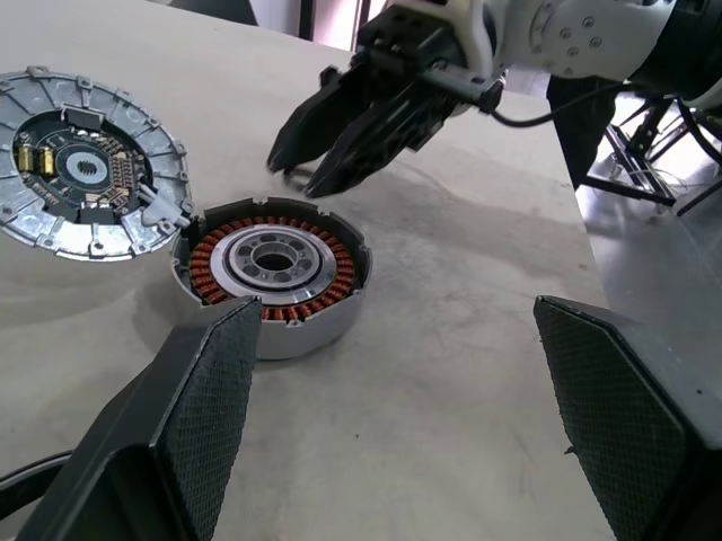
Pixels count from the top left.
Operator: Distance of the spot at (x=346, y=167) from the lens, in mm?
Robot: It's 189 millimeters away.
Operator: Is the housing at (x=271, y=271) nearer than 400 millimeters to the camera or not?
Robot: yes
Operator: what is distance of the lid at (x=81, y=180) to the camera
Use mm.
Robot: Depth: 174 millimeters.
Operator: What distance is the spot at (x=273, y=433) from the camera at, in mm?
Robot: Somewhere near 159 millimeters.
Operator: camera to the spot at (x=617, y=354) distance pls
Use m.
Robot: 0.072 meters or so.
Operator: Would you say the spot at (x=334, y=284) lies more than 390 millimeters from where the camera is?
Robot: no
